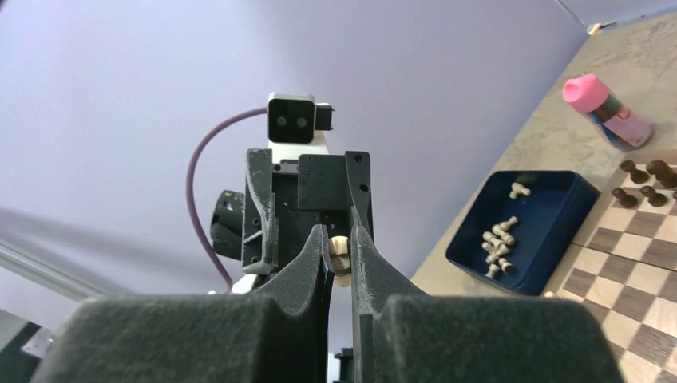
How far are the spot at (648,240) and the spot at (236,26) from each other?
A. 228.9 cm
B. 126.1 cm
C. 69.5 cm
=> C
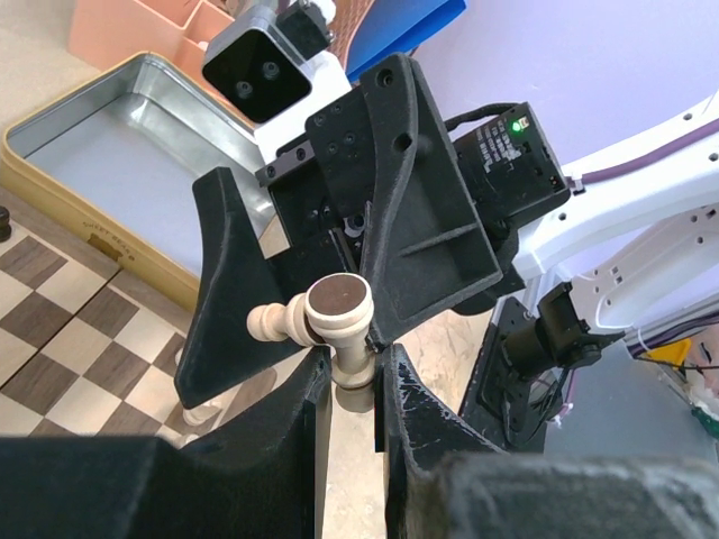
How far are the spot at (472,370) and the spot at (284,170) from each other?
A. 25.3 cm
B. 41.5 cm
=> B
